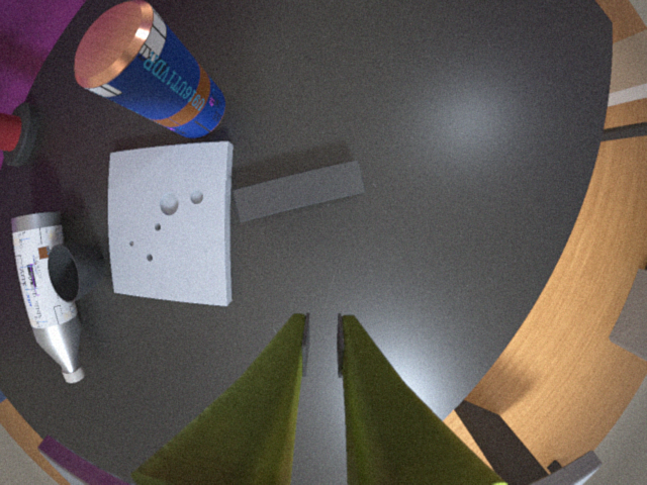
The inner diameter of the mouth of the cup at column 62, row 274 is 0.054 m.
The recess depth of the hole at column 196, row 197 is 0.005 m.
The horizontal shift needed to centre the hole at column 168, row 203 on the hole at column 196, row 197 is 0.028 m.
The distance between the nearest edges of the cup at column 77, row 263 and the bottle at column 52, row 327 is 0.005 m.
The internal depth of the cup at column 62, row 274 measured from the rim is 0.046 m.
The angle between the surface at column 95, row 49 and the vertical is 90°.
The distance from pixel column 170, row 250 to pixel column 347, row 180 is 0.159 m.
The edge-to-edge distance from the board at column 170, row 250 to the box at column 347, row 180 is 0.006 m.
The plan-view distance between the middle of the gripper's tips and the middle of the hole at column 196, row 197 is 0.116 m.
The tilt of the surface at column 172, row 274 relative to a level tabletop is 0°.
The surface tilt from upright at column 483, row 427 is 0°.
